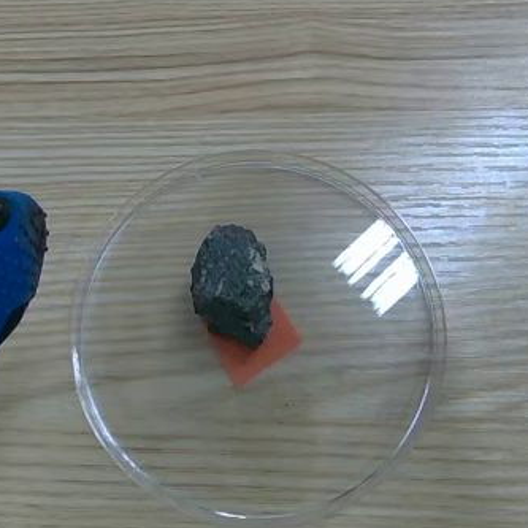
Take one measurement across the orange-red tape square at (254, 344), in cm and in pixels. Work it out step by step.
Real size ≈ 2.2 cm
Edges: (221, 362), (294, 324)
Apparent size = √((294 - 221)² + (362 - 324)²) = 82 px
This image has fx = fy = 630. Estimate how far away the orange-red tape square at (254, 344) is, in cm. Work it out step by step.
Distance from the camera = focal length · real size / apparent size = 630 · 2.2 / 82 = 16.9 cm
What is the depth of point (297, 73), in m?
0.20
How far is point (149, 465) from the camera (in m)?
0.16
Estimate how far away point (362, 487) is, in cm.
15.4
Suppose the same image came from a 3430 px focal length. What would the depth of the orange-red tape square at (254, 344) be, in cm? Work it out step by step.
Distance from the camera = focal length · real size / apparent size = 3430 · 2.2 / 82 = 92.0 cm
